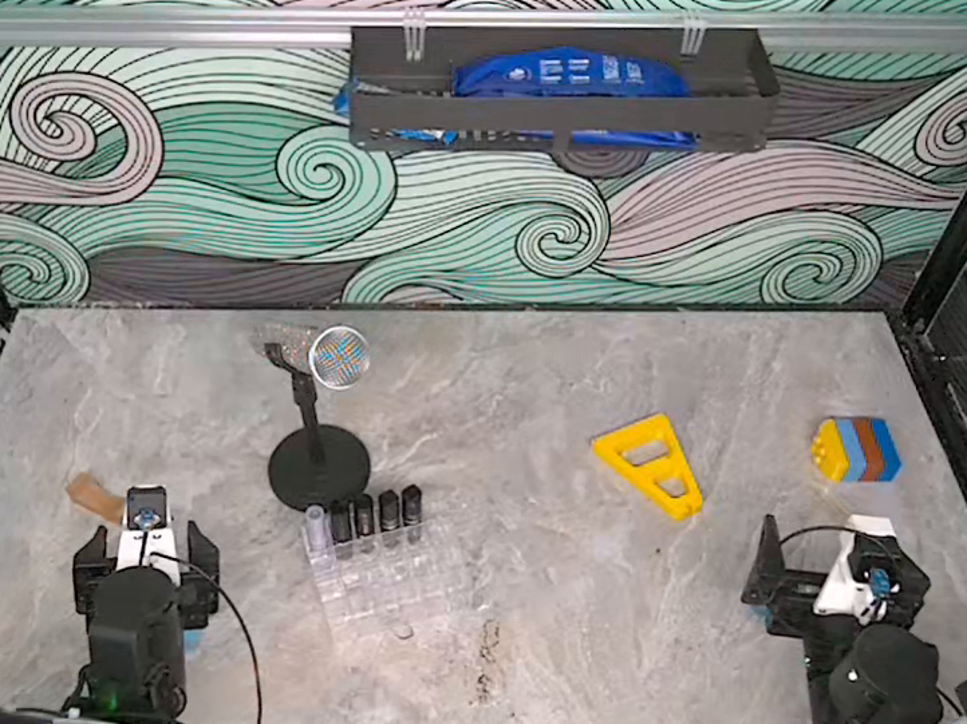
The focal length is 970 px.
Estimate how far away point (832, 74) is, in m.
1.036
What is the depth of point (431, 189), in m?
1.150
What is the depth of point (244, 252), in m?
1.239
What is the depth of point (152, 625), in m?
0.697
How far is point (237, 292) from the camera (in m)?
1.244
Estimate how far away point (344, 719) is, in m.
0.893
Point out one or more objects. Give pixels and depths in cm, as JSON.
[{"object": "clear acrylic lipstick organizer", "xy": [366, 584], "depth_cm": 95.6}, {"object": "multicolour block stack", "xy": [843, 450], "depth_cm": 107.1}, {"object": "blue item in tray", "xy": [563, 70], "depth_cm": 94.5}, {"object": "yellow triangle toy", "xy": [652, 474], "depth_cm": 105.7}]
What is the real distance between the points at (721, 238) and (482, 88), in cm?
43.5
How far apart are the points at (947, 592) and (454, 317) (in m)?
0.626
